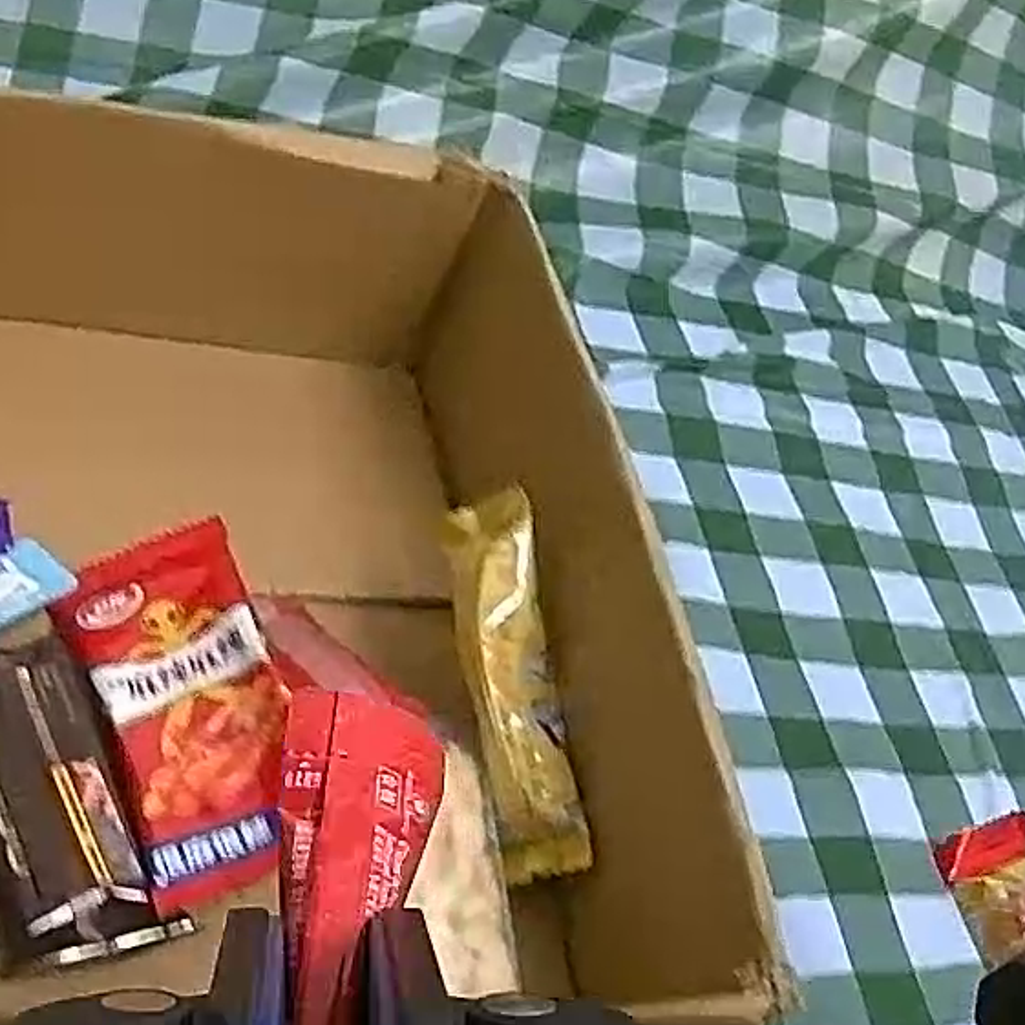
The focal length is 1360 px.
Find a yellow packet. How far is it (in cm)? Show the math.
Pixel: (517, 707)
Opposite edges: (479, 497), (547, 880)
Size in pixels = √((547 - 479)² + (880 - 497)²) = 389 px
True size ≈ 12.2 cm
Distance from the camera = focal length × true size / size in pixels = 1360 × 12.2 / 389 = 42.7 cm
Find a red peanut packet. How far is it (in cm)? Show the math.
Pixel: (189, 707)
Opposite edges: (113, 741), (282, 683)
Size in pixels = √((282 - 113)² + (741 - 683)²) = 179 px
True size ≈ 5.2 cm
Distance from the camera = focal length × true size / size in pixels = 1360 × 5.2 / 179 = 39.5 cm
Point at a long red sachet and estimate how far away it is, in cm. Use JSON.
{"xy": [353, 817], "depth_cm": 14.8}
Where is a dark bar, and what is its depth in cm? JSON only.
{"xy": [42, 817], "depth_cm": 36.4}
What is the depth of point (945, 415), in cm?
68.8
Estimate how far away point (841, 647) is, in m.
0.56
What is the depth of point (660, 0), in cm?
67.4
